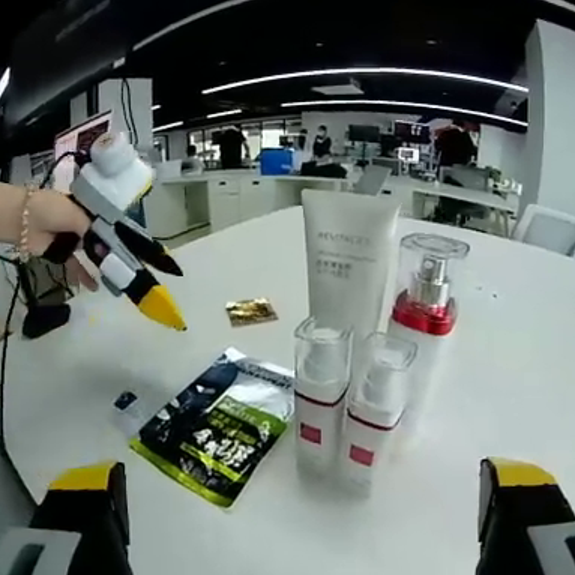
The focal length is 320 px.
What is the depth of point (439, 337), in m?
0.171
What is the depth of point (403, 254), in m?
0.176
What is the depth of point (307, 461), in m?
0.214
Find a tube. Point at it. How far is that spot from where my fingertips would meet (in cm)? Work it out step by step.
Where the fingertips would meet: pixel (329, 455), depth ≈ 12.8 cm
Tube: pixel (349, 227), depth ≈ 18.1 cm
Ahead = object depth − fingertip depth = 18.1 − 12.8 = 5.3 cm
Right of the fingertips ≈ 1.6 cm
Down from the fingertips ≈ -11.4 cm
Total distance = √(ahead² + right² + down²) = √(5.3² + 1.6² + (-11.4)²) = 12.7 cm
